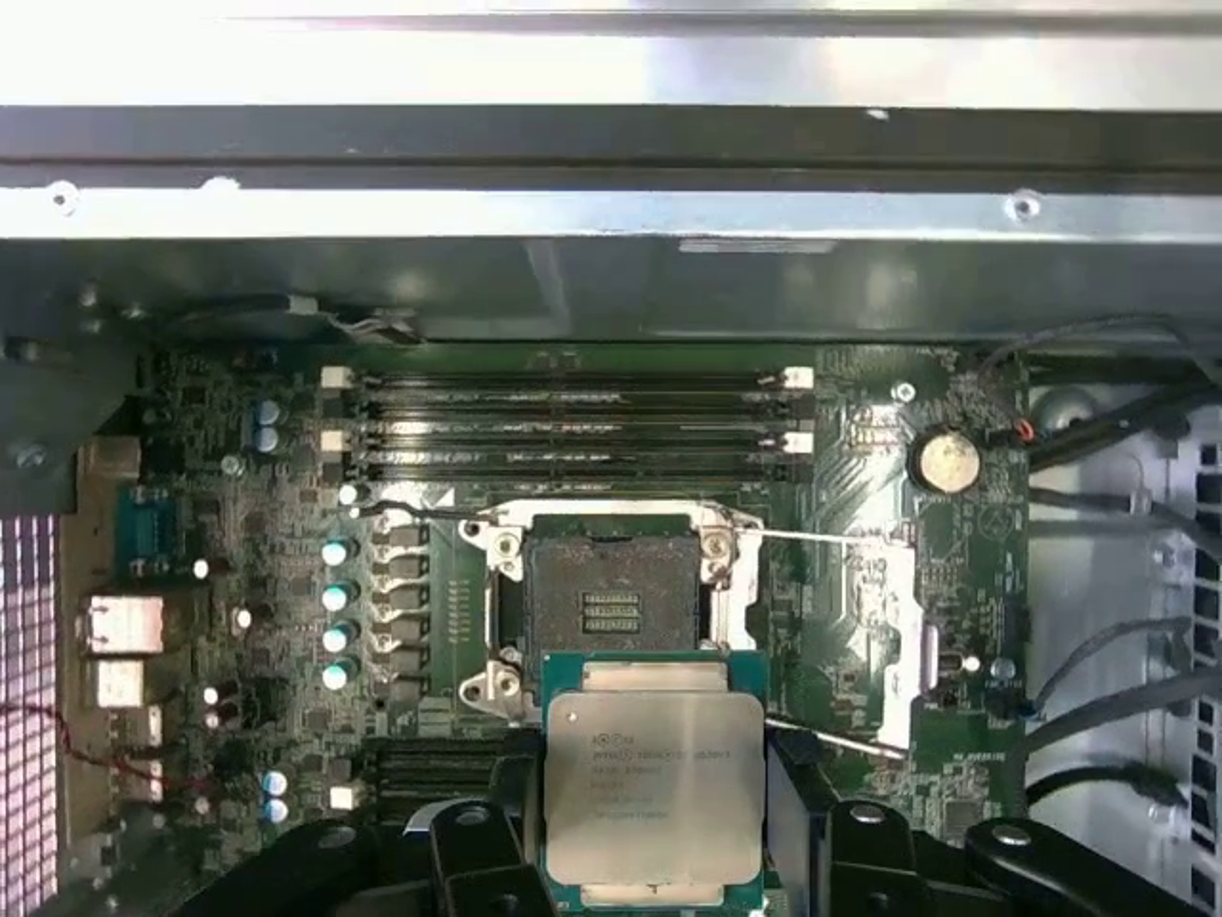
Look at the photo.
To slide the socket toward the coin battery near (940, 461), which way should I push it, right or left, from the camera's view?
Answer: Right.
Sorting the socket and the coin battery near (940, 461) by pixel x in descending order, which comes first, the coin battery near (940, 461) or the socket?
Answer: The coin battery.
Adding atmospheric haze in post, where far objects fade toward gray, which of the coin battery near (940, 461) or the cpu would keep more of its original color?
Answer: The cpu.
